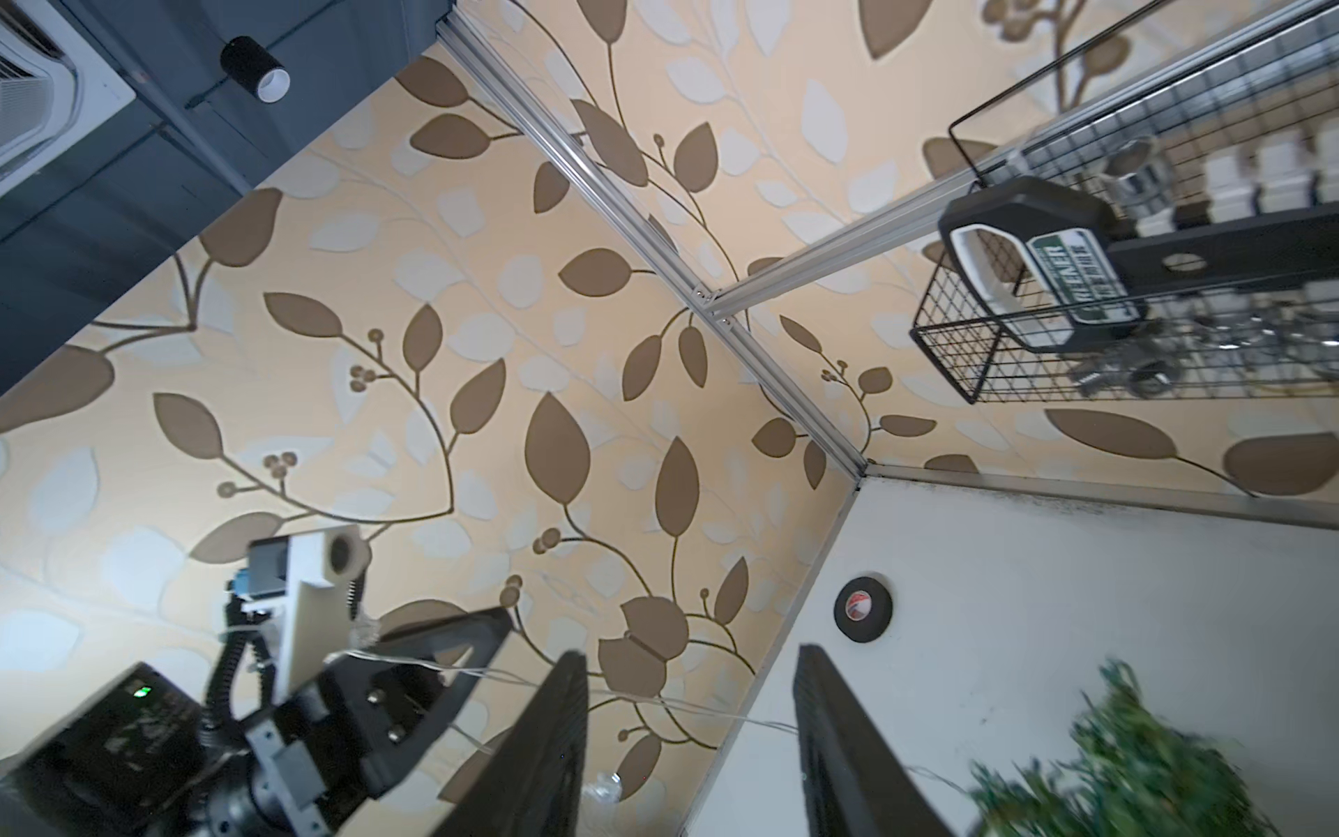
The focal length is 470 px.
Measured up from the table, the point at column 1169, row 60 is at 42cm.
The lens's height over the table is 59cm.
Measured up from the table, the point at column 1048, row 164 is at 40cm.
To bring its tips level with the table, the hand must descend 53cm.
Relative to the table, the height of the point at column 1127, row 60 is 43cm.
